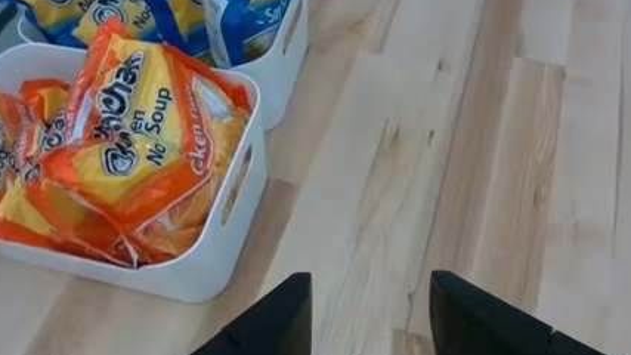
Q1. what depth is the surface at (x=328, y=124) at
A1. about 39.7 cm

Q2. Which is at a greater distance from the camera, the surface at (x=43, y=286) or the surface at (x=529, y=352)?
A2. the surface at (x=43, y=286)

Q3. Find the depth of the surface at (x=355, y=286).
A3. about 31.6 cm

